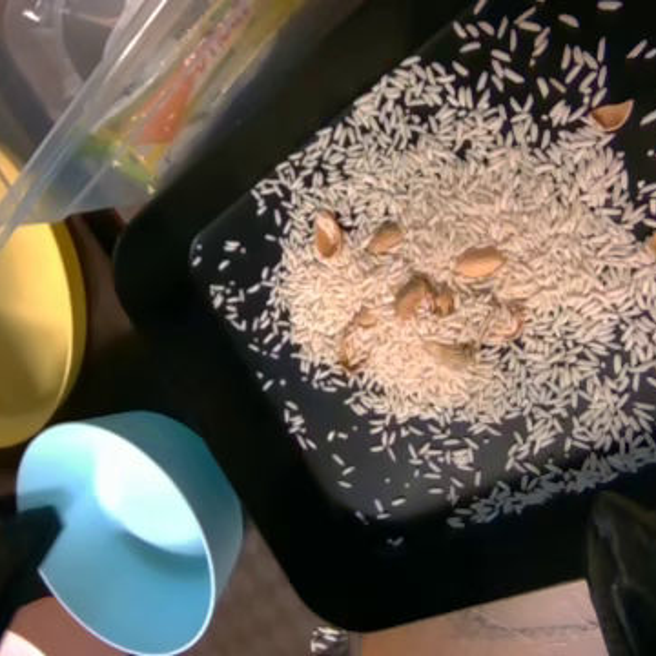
**Question:** From the jaws, how far left or right is the light blue bowl at (126, 474)? Roughly is fine.
**Answer:** 86 mm to the left, approximately.

**Question:** From the fingertips, how far forward (along the gripper axis) is the light blue bowl at (126, 474)? Roughly is fine.
**Answer:** Looks like 184 mm.

